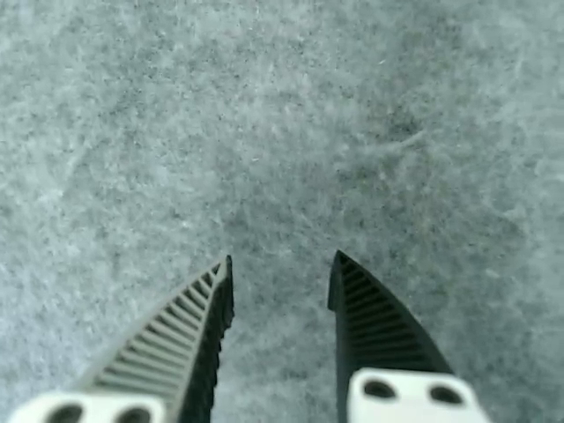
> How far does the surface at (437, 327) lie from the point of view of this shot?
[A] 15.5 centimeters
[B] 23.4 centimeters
A
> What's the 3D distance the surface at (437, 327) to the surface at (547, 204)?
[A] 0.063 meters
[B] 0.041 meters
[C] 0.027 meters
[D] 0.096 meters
A
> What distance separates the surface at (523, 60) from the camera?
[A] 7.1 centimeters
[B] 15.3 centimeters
B
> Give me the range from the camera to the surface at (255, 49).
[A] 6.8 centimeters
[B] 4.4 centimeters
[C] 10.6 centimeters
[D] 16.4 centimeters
D
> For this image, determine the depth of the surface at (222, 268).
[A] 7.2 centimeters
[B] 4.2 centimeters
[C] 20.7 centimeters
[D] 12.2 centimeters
D
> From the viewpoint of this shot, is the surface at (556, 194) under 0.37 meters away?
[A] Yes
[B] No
A
